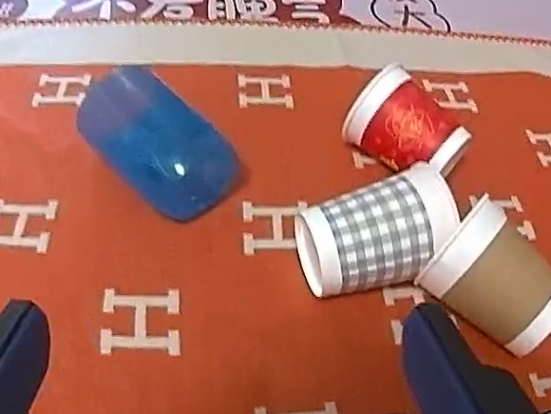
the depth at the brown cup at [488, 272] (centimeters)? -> About 30.6 centimeters
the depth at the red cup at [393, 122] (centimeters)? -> About 40.7 centimeters
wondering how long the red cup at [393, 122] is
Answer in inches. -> About 3.4 inches
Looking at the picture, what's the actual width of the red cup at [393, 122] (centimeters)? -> About 5.8 centimeters
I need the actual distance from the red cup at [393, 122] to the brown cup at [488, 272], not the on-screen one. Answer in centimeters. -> About 13.8 centimeters
